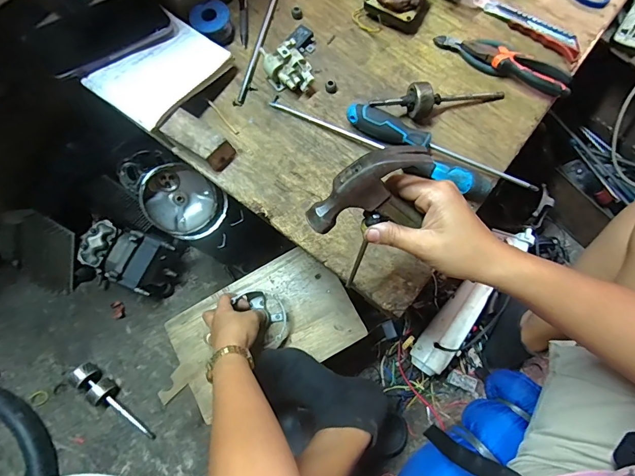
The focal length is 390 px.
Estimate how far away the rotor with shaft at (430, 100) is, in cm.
51.3
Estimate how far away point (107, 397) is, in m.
0.695
